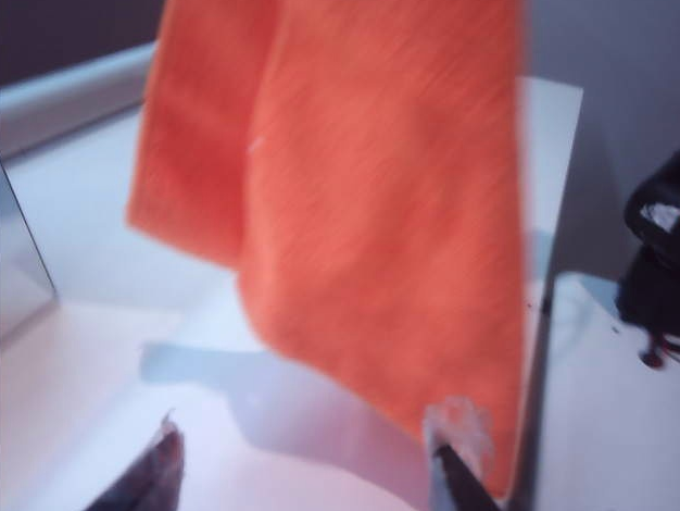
Is the surface at (x=404, y=450) at a shallower depth than the surface at (x=168, y=486)? No
Which one is deeper in the image, the surface at (x=643, y=480) or the surface at (x=657, y=54)? The surface at (x=657, y=54)
Check: the surface at (x=659, y=174) nearer than 0.2 m to camera? No
From the camera, how far is the surface at (x=638, y=397)? A rough figure will do. 0.38 m
What's the distance to the surface at (x=567, y=248) from the camera position? A rough figure will do. 0.54 m
